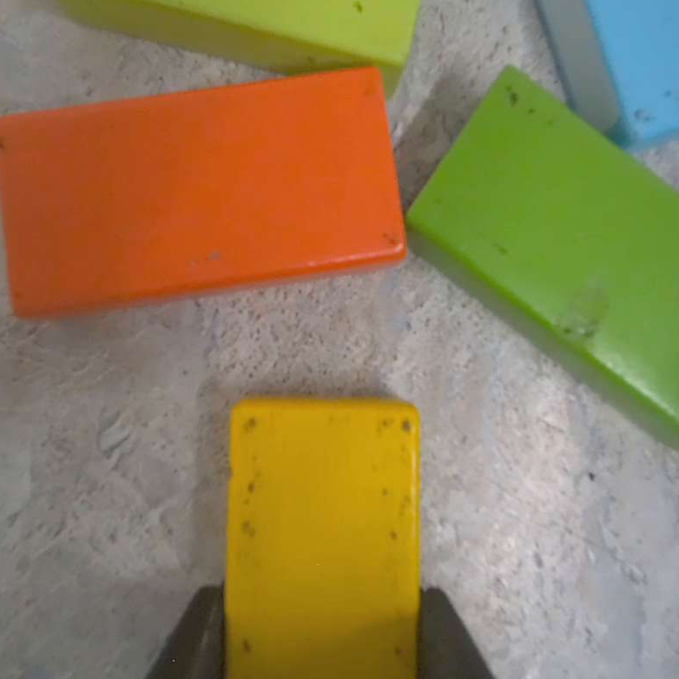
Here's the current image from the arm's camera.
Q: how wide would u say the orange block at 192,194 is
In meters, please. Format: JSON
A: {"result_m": 0.028}
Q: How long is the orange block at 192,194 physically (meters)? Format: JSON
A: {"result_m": 0.056}
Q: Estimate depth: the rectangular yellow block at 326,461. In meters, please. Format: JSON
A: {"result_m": 0.085}
